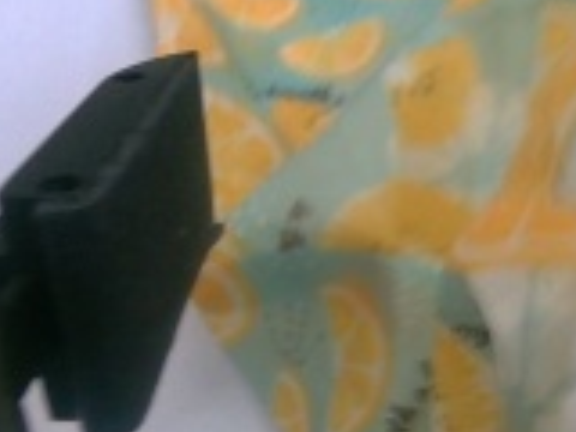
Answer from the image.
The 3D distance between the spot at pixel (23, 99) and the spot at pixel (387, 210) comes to 12.7 centimetres.
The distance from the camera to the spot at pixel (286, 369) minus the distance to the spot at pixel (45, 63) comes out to -6.5 centimetres.
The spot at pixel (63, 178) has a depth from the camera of 8.5 centimetres.
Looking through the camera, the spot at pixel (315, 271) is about 17.2 centimetres away.
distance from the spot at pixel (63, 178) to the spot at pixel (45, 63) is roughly 17.6 centimetres
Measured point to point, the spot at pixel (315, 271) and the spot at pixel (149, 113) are 8.2 centimetres apart.
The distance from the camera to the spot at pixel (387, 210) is 16.6 centimetres.
